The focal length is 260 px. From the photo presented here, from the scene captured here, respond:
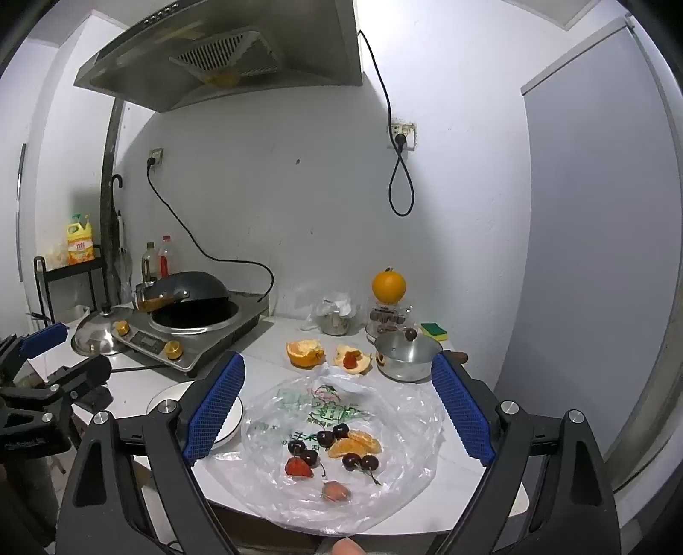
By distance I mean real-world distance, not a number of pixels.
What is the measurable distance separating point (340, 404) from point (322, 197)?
0.62 m

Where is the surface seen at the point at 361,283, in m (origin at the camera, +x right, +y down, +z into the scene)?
(0.078, 0.015, 0.860)

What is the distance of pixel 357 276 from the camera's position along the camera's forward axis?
0.86m

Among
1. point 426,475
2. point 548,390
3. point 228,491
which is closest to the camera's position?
point 228,491

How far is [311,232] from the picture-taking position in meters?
0.85

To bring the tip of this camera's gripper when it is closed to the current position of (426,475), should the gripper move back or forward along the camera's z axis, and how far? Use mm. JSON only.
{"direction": "forward", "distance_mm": 161}

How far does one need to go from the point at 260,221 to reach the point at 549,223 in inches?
34.29

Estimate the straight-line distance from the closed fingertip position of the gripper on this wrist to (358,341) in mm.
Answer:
661

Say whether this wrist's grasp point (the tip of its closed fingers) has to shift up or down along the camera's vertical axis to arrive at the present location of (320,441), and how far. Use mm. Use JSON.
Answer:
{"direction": "down", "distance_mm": 227}

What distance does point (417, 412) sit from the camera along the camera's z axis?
14.49 inches

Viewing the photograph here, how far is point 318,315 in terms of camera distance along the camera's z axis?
0.80 metres

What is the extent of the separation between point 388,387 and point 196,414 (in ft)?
1.27

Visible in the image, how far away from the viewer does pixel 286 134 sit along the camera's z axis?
78.8 centimetres

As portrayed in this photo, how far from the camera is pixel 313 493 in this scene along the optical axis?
0.27 m

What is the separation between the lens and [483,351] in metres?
0.85

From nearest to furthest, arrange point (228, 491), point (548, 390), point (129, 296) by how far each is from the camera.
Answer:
point (228, 491) → point (548, 390) → point (129, 296)

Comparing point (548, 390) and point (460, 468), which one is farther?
point (548, 390)

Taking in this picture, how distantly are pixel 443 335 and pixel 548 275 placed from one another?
38.0 cm

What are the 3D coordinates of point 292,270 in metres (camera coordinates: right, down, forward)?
(-0.154, -0.028, 0.882)

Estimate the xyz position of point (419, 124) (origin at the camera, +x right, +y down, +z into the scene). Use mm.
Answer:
(268, -508, 727)

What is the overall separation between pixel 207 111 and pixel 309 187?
0.57 meters

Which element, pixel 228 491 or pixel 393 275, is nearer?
pixel 228 491

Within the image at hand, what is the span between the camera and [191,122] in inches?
31.96

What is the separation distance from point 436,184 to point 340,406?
69.9 cm

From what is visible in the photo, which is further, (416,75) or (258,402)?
(416,75)

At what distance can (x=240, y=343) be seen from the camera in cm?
70.2

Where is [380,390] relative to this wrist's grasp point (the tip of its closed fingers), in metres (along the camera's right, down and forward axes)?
(0.069, 0.150, 0.279)
